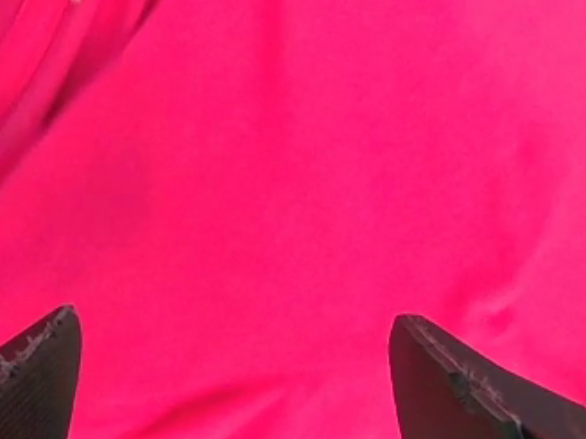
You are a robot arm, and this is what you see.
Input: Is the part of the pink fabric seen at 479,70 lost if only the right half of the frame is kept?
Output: no
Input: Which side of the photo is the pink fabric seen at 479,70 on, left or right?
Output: right
